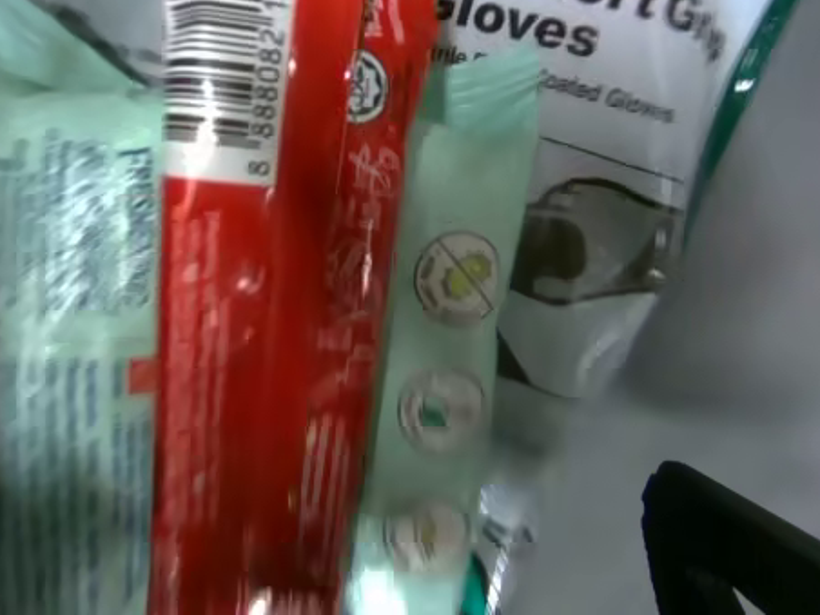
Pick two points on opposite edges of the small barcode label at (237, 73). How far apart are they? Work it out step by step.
Actual size ≈ 1.3 cm
Edge pixels: (165, 73), (287, 73)
Apparent size = 287 − 165 = 122 px
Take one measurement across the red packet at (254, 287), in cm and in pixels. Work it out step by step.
Actual size ≈ 2.6 cm
Edge pixels: (163, 285), (386, 290)
Apparent size = √((386 − 163)² + (290 − 285)²) = 223 px
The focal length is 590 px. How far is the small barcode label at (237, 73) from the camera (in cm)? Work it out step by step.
Distance from the camera = focal length × actual size ÷ apparent size = 590 × 1.3 ÷ 122 = 6.3 cm
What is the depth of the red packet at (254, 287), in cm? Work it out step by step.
Distance from the camera = focal length × actual size ÷ apparent size = 590 × 2.6 ÷ 223 = 6.9 cm
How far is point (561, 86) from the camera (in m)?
0.09
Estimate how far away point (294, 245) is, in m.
0.07
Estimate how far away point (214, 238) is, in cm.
6.4
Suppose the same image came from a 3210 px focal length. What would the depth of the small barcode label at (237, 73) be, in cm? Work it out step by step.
Distance from the camera = focal length × actual size ÷ apparent size = 3210 × 1.3 ÷ 122 = 34.2 cm
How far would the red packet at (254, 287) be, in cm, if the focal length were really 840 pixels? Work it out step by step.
Distance from the camera = focal length × actual size ÷ apparent size = 840 × 2.6 ÷ 223 = 9.8 cm
